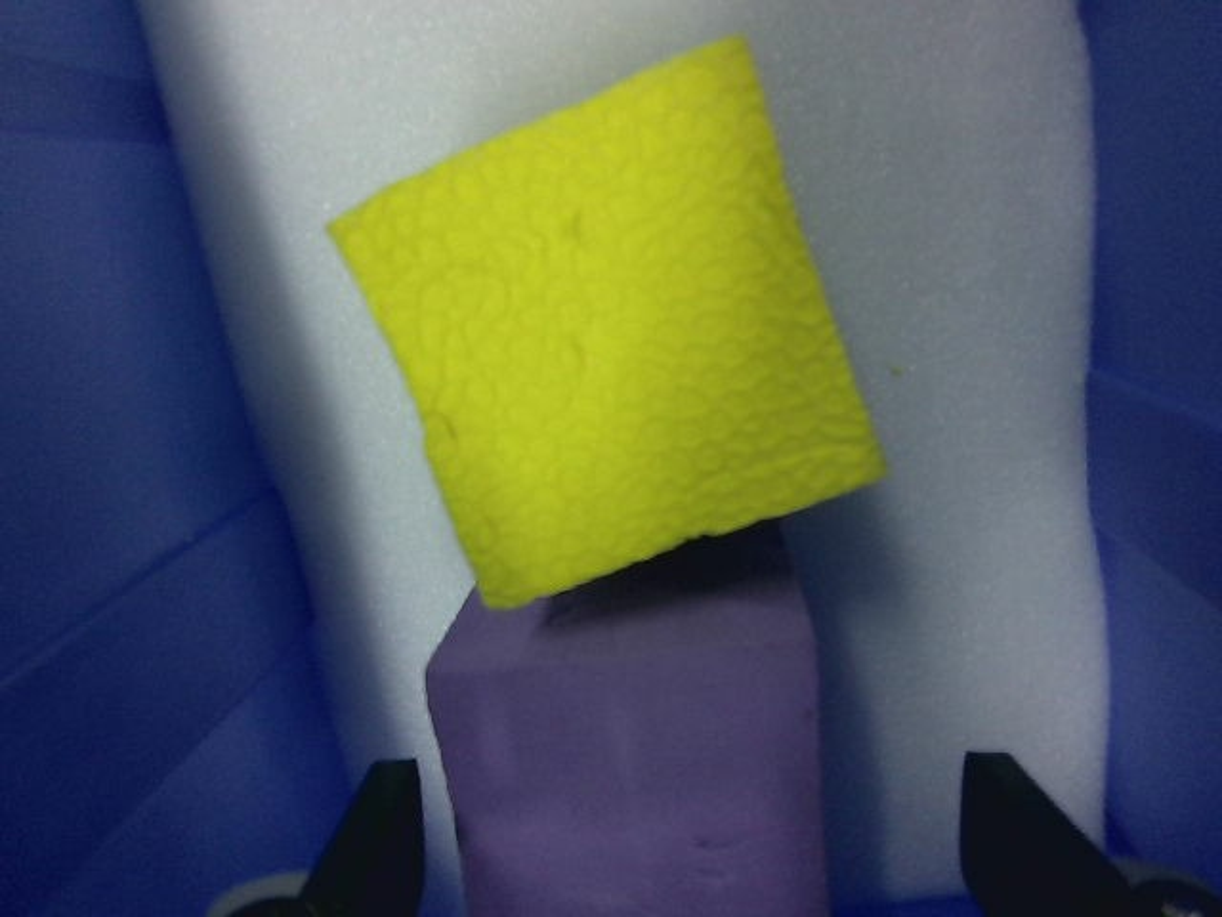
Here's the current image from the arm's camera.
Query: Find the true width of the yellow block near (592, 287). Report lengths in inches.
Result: 2.1 inches
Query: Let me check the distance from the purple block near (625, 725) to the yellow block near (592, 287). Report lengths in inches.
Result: 2.5 inches
